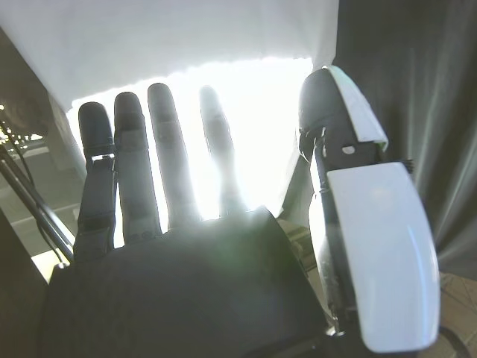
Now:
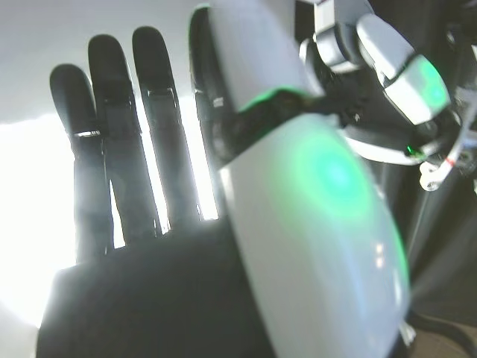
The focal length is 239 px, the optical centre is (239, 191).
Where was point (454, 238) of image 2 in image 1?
out of view
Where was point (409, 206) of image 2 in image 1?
[443, 182]
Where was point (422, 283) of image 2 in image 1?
[451, 257]
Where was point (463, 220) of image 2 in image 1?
out of view
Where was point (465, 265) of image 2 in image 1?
out of view
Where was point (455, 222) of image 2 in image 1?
out of view
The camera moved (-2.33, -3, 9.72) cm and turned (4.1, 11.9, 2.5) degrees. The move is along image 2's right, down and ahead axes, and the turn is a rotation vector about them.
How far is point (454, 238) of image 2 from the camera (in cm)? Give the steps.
In image 1: out of view, so can't triangulate
Depth by eye ≈ 46.0 cm
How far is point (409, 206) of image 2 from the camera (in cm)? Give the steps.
In image 1: (443, 182)
Lens distortion: too large to triangulate
Depth by eye ≈ 50.7 cm
